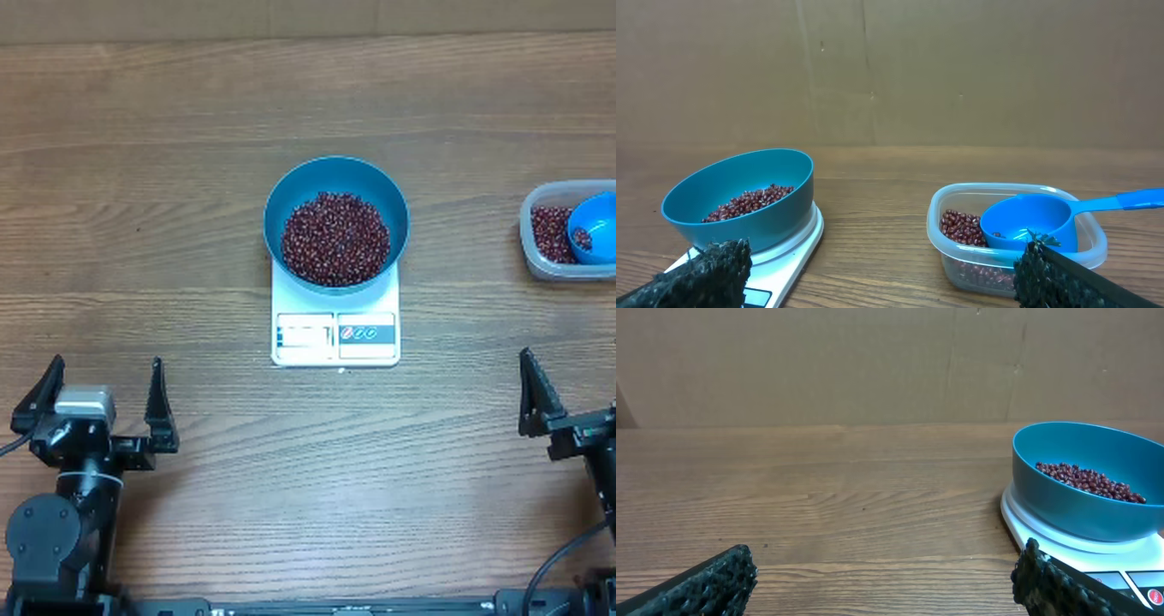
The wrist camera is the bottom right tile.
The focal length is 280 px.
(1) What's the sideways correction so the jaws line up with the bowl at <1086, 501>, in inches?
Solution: 6.6 right
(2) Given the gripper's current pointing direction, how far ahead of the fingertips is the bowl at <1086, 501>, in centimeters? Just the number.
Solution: 12.7
